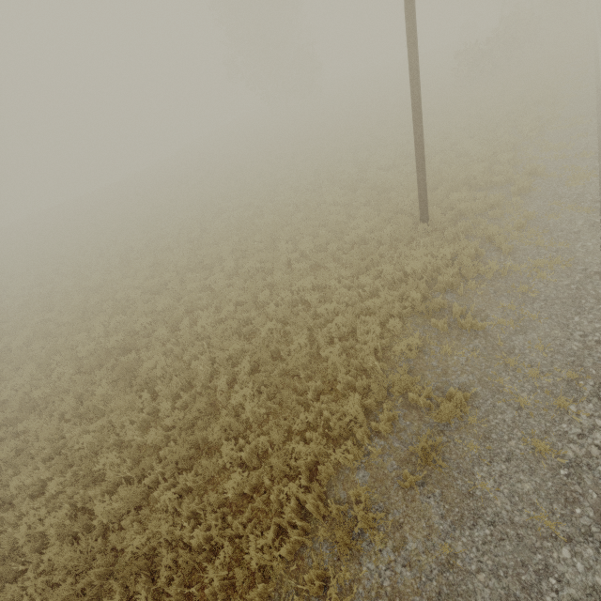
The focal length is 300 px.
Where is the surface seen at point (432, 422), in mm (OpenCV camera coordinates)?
(2478, 2284, 5645)

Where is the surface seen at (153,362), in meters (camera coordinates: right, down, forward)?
(-4.44, 1.88, 9.07)

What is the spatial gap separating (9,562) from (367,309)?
9.40 meters

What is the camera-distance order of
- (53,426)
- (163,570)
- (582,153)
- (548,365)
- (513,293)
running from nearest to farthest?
1. (163,570)
2. (548,365)
3. (513,293)
4. (53,426)
5. (582,153)

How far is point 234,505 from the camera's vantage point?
5.77m

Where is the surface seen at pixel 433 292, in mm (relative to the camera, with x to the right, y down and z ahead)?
(3638, -219, 8227)

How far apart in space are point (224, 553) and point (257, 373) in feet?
11.7

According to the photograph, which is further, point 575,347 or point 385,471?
point 575,347

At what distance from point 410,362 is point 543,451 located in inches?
103

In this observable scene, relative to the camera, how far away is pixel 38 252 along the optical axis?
81.0 feet

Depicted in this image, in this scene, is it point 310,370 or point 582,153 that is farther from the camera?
point 582,153

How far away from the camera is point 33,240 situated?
28609 mm

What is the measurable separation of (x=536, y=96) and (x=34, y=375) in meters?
26.7

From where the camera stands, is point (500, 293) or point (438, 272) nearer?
point (500, 293)

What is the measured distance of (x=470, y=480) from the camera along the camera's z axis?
4.80 metres

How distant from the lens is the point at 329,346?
762 centimetres

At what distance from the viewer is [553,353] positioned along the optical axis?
5922 millimetres

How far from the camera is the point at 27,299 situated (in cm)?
1661

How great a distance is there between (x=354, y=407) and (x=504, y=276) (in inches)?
212

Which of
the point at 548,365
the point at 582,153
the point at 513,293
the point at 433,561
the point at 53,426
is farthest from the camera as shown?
the point at 582,153

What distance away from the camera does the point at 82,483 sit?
704 centimetres

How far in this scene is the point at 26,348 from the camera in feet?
41.1
